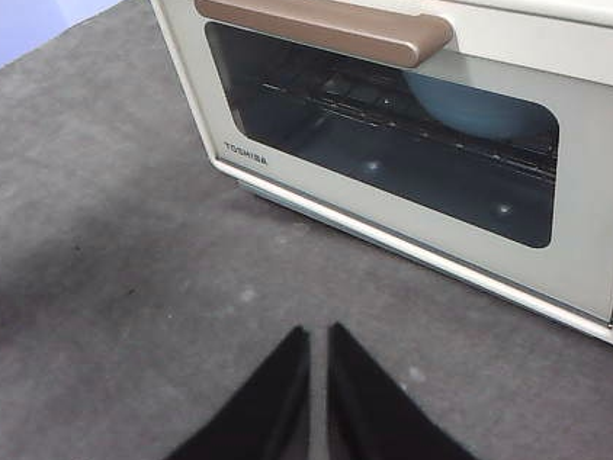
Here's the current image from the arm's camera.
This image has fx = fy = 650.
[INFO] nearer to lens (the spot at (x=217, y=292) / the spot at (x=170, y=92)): The spot at (x=217, y=292).
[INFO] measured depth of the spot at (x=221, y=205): 50.2 centimeters.
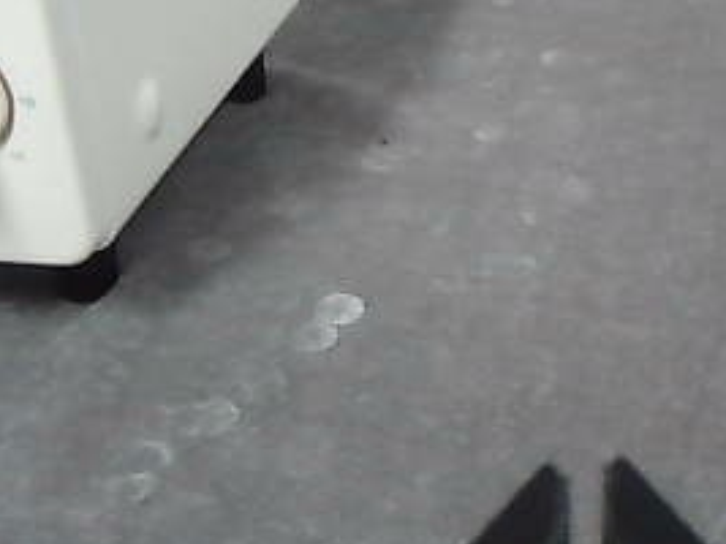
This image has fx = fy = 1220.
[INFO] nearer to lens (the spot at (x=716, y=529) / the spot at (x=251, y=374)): The spot at (x=716, y=529).
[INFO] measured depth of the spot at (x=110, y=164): 36.1 centimeters.
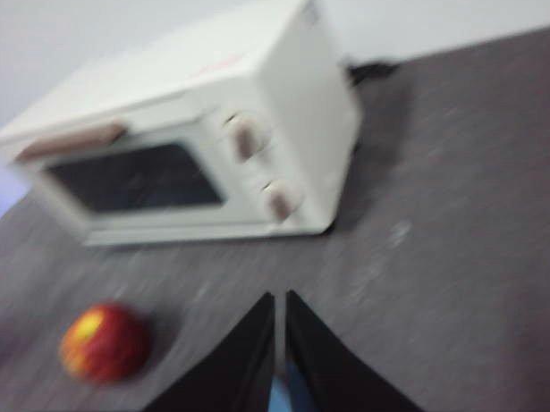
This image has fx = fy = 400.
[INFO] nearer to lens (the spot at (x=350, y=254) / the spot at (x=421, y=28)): The spot at (x=350, y=254).
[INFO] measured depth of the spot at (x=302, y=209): 37.9 centimeters.
